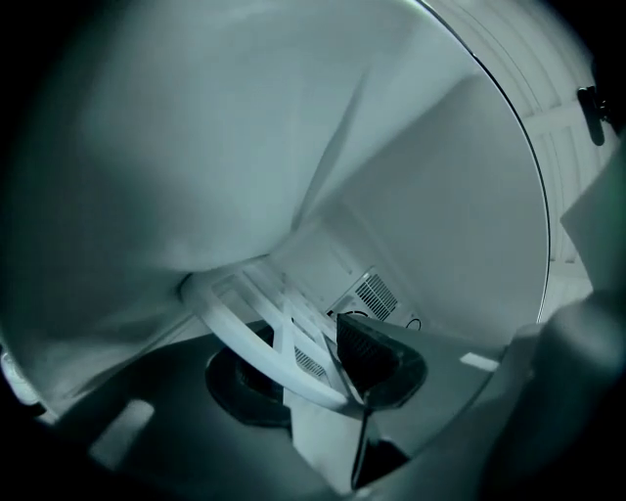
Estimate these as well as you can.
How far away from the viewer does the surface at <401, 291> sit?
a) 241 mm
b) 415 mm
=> a) 241 mm
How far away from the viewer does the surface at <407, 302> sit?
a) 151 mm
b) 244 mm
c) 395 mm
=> b) 244 mm
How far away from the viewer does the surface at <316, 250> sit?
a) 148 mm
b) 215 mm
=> b) 215 mm
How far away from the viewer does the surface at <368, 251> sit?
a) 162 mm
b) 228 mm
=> b) 228 mm
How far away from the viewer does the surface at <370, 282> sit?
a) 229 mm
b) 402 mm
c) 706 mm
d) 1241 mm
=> a) 229 mm
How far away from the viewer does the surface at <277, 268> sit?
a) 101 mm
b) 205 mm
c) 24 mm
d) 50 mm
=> b) 205 mm
